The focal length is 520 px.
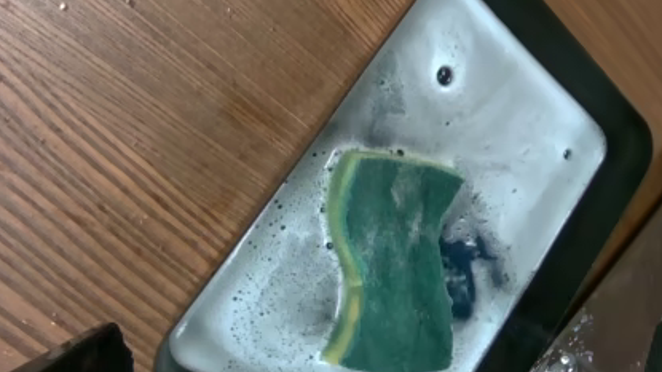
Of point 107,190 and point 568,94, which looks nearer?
point 107,190

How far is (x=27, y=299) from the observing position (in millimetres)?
251

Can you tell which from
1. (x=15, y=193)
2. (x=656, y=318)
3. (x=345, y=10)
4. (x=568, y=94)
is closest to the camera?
(x=15, y=193)

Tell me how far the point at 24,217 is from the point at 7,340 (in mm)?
56

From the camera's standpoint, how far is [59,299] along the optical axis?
0.25m

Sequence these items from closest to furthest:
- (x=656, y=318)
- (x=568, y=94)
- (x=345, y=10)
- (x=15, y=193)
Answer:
(x=15, y=193) < (x=345, y=10) < (x=568, y=94) < (x=656, y=318)

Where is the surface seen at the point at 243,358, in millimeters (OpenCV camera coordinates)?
(-44, 89, 277)

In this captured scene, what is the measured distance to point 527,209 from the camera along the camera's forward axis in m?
0.32

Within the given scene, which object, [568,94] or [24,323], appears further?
[568,94]

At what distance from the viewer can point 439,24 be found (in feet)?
0.96

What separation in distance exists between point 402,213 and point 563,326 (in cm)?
17.0

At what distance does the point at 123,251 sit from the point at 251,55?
4.47 inches

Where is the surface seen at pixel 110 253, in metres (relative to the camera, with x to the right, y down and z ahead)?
(-0.103, 0.031, 0.258)

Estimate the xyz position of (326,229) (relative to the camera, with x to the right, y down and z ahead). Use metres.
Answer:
(-0.002, 0.023, 0.281)

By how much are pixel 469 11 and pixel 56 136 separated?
22.5cm

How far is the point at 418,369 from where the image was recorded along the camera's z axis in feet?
0.91

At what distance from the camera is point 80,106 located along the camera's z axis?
248 mm

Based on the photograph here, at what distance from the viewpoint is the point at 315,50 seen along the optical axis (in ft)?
0.91

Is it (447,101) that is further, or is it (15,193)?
(447,101)

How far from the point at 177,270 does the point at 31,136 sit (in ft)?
0.29

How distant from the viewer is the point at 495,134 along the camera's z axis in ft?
1.02

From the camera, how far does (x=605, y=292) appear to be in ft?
1.16

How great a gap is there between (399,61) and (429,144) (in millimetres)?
51
